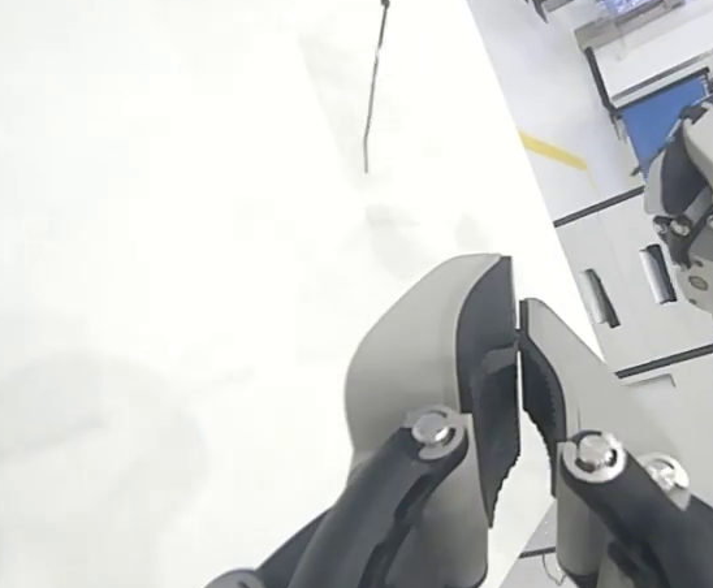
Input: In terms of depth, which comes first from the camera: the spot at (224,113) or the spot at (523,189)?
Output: Should be the spot at (224,113).
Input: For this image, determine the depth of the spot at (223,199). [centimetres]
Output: 26.6 centimetres.
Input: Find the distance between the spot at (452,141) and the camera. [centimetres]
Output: Roughly 47.9 centimetres.
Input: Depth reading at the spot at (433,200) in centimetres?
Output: It's roughly 42.0 centimetres from the lens.
